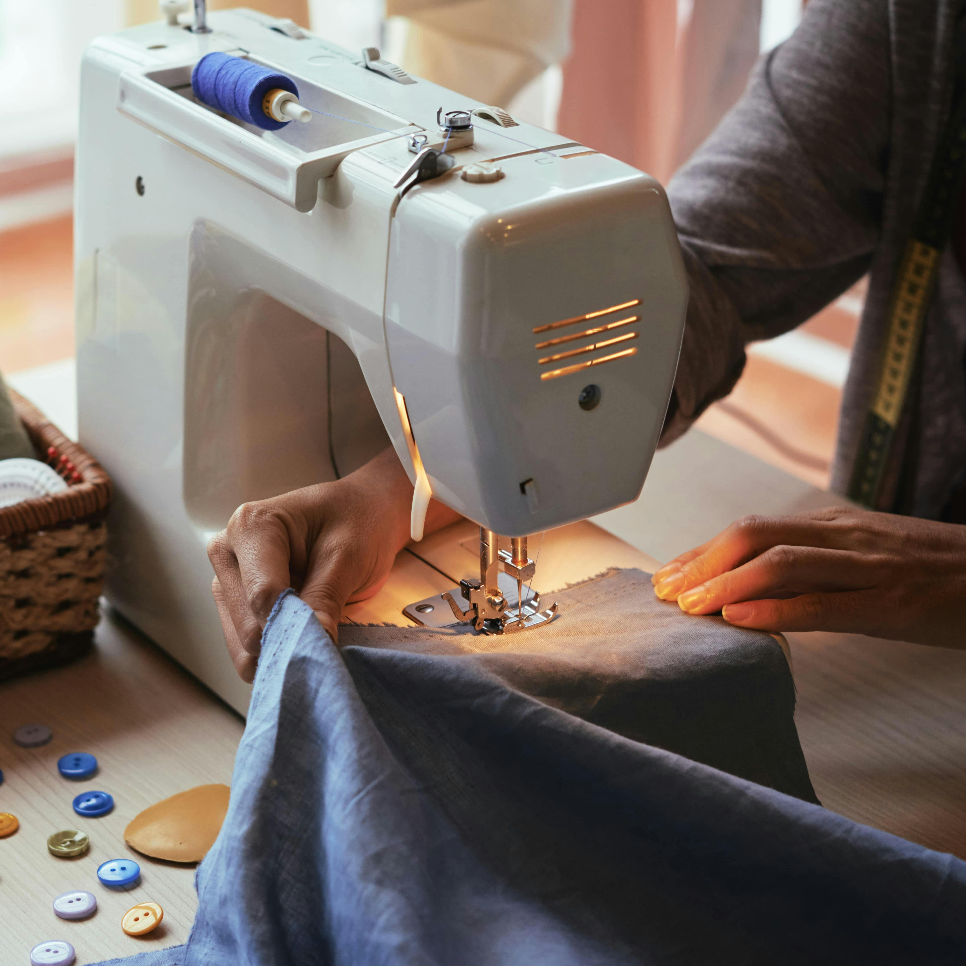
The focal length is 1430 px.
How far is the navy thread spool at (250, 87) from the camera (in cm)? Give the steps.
Edge pixels: (199, 61), (295, 101)
Physical span ≈ 6.6 cm
Span in pixels = √((295 - 199)² + (101 - 61)²) = 104 px
Depth = focal length × physical span / span in pixels = 1430 × 6.6 / 104 = 90.8 cm
